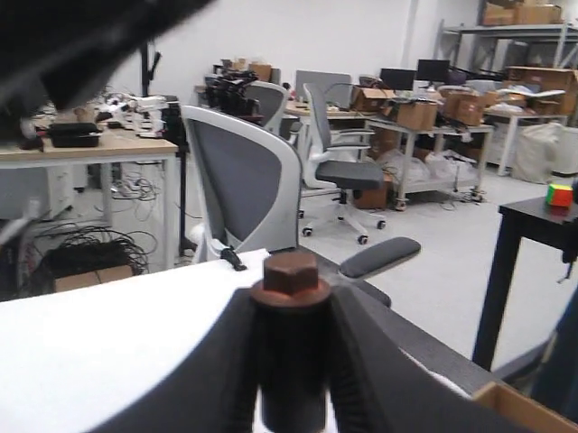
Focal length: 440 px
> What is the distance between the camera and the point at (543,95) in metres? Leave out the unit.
4.88
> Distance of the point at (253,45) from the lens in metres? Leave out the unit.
5.34
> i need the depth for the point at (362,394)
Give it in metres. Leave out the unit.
0.07
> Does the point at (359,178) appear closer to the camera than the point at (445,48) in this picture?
Yes
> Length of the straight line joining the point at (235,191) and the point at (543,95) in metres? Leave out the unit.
4.81
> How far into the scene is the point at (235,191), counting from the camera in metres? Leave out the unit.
1.22
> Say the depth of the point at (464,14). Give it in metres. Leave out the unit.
6.65
